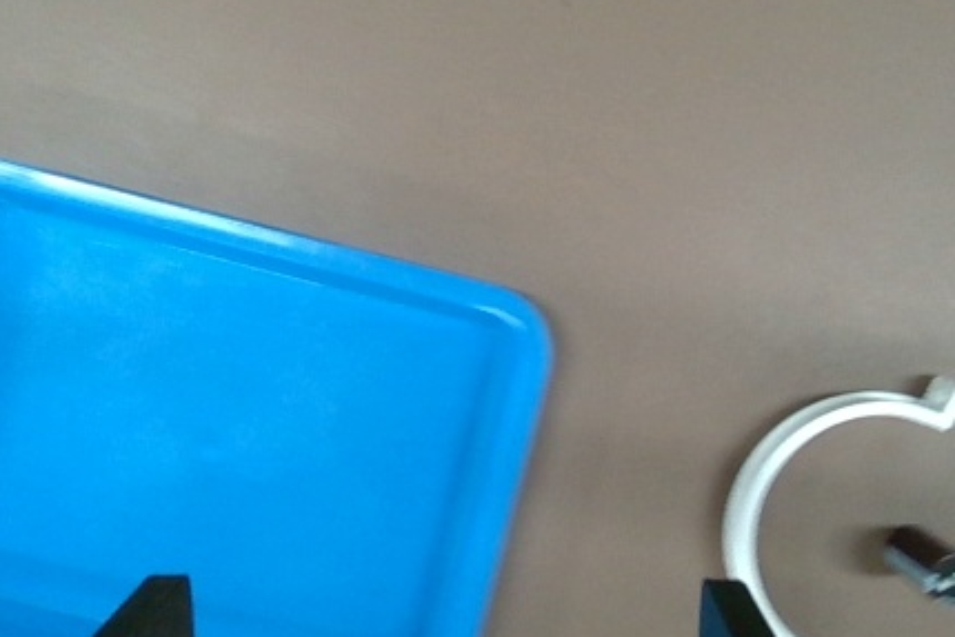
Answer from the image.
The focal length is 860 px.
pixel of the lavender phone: Not in frame.
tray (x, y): [205, 425]
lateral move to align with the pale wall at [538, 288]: Pale wall not visible.
